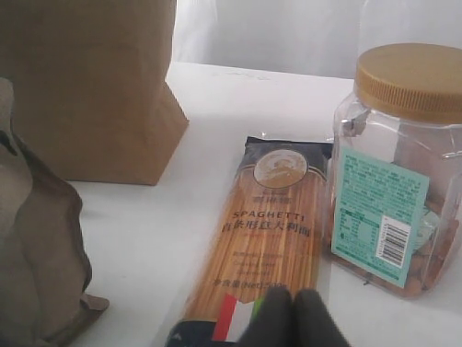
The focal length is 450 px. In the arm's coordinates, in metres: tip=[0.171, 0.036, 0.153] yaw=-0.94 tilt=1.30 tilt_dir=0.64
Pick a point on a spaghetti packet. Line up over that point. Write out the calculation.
Spaghetti packet: pixel (261, 268)
Spot straight below the gripper: below the image
Gap right in the image: about -0.024 m
Gap up in the image: about 0.159 m
Image right, in the arm's axes = (cos(yaw), sin(yaw)) = (cos(-0.94), sin(-0.94)) = (0.590, -0.808)
Image up, in the arm's axes = (-sin(yaw), cos(yaw)) = (0.808, 0.590)
Move = gap right * image right + gap up * image up = -0.024 * (0.590, -0.808) + 0.159 * (0.808, 0.590) = (0.114, 0.113) m
New position = tip + move = (0.171, 0.036) + (0.114, 0.113) = (0.285, 0.149) m
Length of the move = sqrt(0.114^2 + 0.113^2) = 0.161 m
Lined up already (within 0.02 m)? 0.161 >= 0.02, so no
